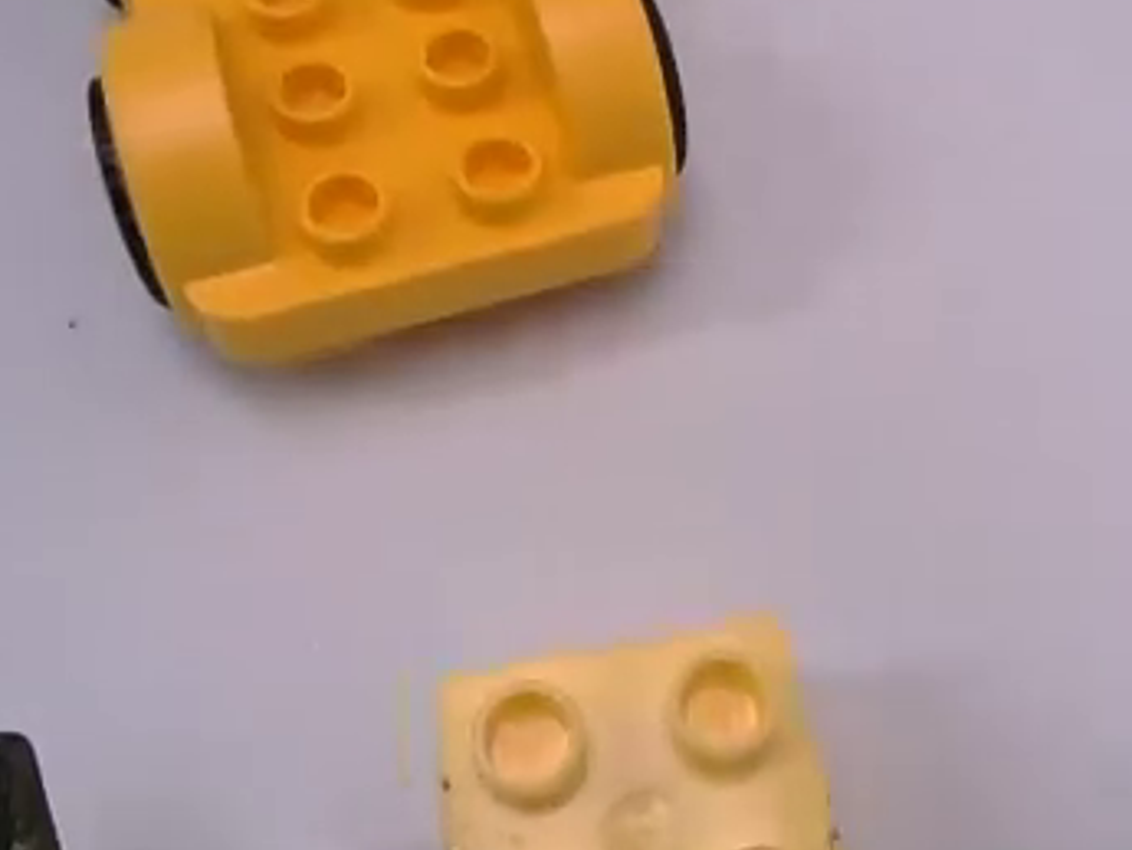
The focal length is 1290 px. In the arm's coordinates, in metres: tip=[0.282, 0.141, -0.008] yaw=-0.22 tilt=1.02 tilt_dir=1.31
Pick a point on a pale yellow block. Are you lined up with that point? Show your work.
Pale yellow block: at (648, 845)
Spot straight below the gripper: (680, 826)
Gap right in the picture ≈ -0.003 m
Gap up in the picture ≈ -0.001 m
Picture right, in the arm's axes = (cos(yaw), sin(yaw)) = (cos(-0.22), sin(-0.22)) = (0.976, -0.218)
Picture up, in the arm's axes = (-sin(yaw), cos(yaw)) = (0.218, 0.976)
Move = gap right × picture right + gap up × picture up = -0.003 × (0.976, -0.218) + (-0.001) × (0.218, 0.976) = (-0.003, 0.000) m
Goal = tip + move = (0.282, 0.141) + (-0.003, 0.000) = (0.279, 0.141) m
Length of the move = √((-0.003)² + 0.000²) = 0.003 m
Lined up (within 0.02 m)? 0.003 < 0.02, so yes
